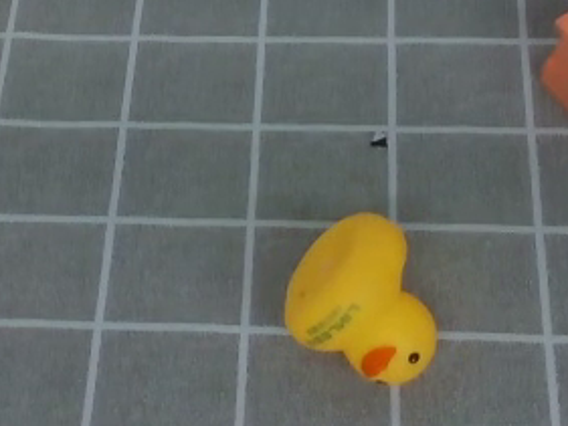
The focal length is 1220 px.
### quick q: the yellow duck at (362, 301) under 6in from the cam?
No

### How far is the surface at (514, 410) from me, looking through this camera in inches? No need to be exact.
About 15in

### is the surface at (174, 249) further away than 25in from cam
No

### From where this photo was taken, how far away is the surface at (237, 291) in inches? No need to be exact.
About 16in

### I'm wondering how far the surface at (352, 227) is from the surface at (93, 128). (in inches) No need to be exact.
About 5in

